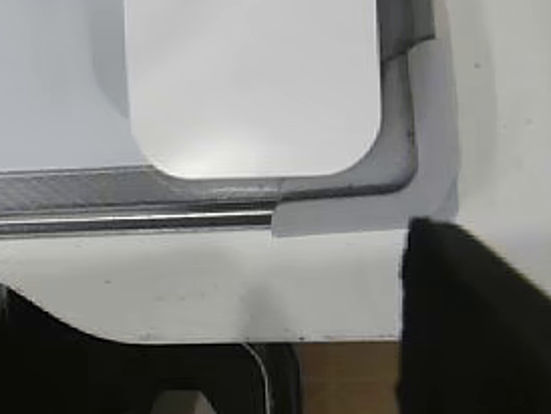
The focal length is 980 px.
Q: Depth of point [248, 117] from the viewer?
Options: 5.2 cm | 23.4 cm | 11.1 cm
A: 23.4 cm
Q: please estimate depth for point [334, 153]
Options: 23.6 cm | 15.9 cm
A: 23.6 cm
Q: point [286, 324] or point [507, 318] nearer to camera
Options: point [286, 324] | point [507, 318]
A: point [507, 318]
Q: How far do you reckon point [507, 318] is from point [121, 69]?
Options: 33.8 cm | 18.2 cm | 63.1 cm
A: 18.2 cm
